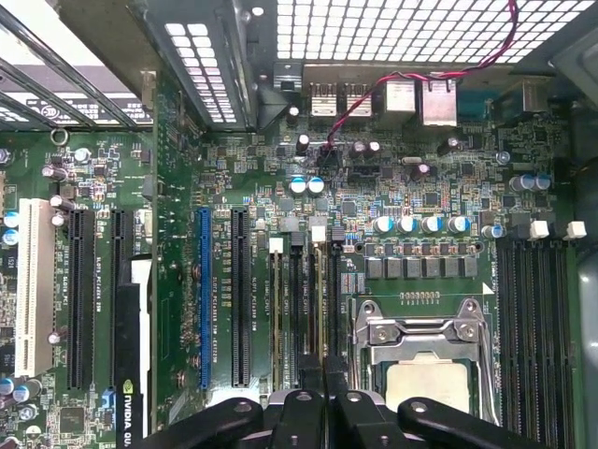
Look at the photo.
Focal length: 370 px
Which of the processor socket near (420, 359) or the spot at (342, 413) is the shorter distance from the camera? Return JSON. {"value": "spot at (342, 413)"}
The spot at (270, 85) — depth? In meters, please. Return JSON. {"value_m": 0.184}
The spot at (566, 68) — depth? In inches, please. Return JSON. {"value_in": 6.3}
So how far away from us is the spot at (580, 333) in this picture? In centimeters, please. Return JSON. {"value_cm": 20.3}
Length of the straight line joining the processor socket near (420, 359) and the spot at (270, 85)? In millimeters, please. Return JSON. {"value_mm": 160}
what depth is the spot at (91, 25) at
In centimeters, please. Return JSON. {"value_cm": 10.3}
